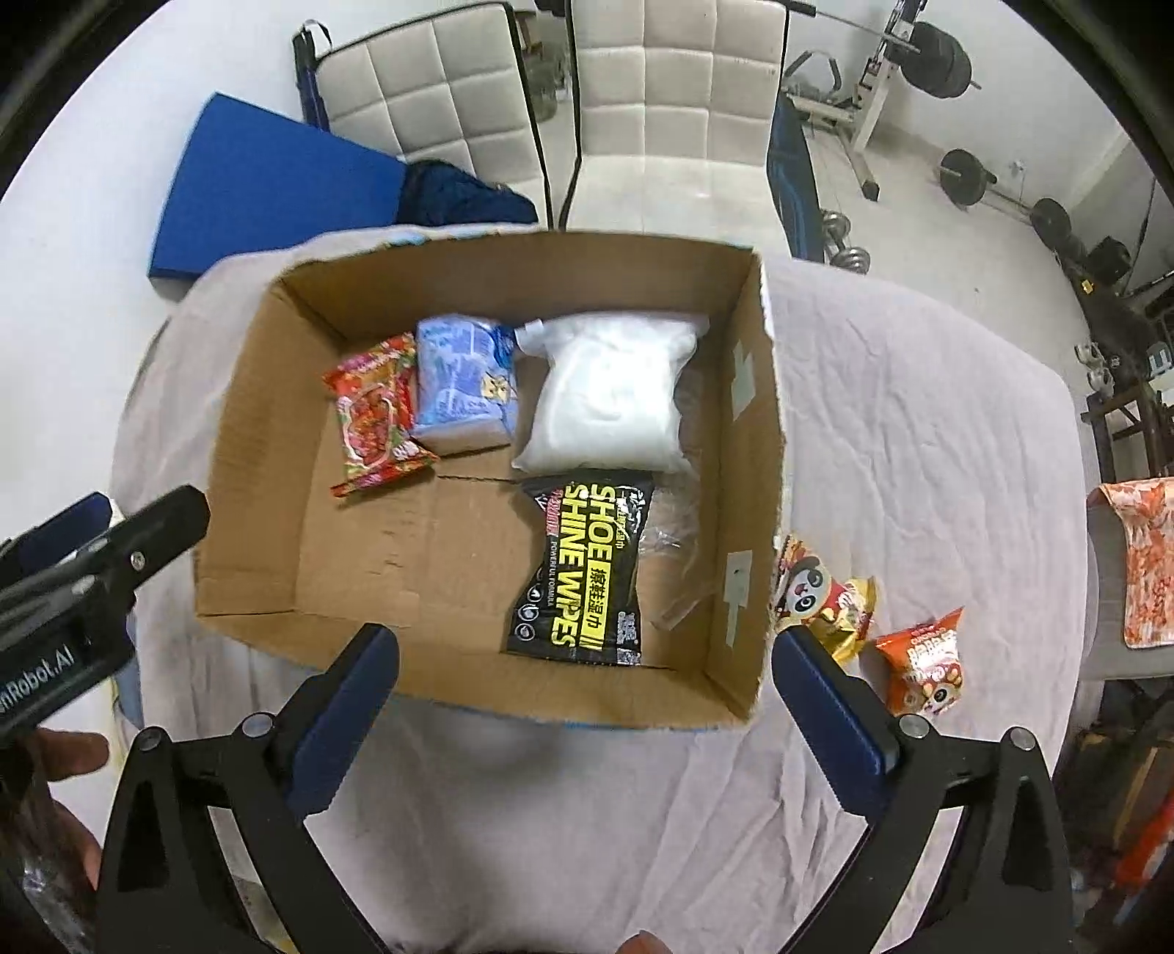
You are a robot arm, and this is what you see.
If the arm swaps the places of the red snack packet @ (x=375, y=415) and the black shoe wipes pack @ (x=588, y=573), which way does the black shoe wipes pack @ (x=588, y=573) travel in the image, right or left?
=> left
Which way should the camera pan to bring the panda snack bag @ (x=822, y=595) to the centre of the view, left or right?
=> right
